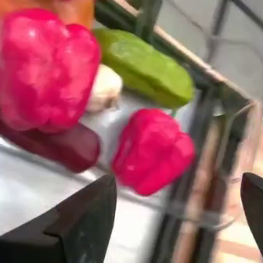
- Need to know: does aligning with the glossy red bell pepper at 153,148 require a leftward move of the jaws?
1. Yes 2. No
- 1
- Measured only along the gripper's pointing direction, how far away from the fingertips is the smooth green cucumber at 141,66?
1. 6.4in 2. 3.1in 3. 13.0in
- 1
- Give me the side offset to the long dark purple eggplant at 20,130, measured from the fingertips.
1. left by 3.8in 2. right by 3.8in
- 1
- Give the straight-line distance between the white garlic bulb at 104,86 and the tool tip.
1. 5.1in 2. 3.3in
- 1
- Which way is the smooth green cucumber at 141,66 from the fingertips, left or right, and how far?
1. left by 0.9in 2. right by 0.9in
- 1
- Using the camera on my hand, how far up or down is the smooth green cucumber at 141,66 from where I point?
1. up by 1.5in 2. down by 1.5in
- 1
